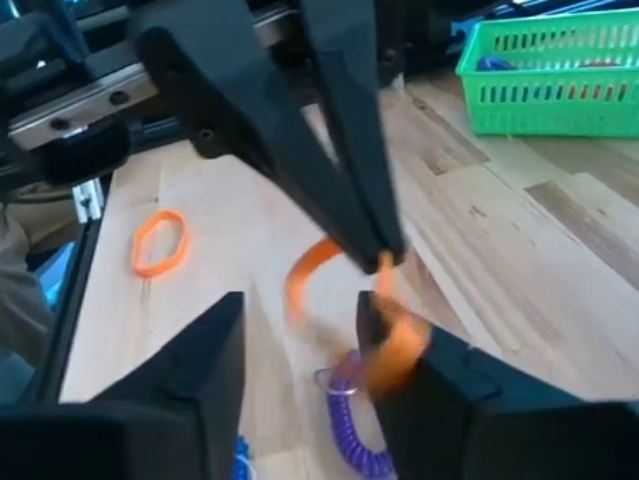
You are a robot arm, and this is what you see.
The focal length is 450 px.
The lateral and vertical move bringing the gripper in line with the green basket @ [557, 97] is 19.6 centimeters right and 3.2 centimeters up.
The end effector points straight at the purple coil @ [376, 459] after shifting 3.5 centimeters right and 10.2 centimeters down.
From the viewpoint of this photo, the purple coil @ [376, 459] is 18.9 centimeters away.
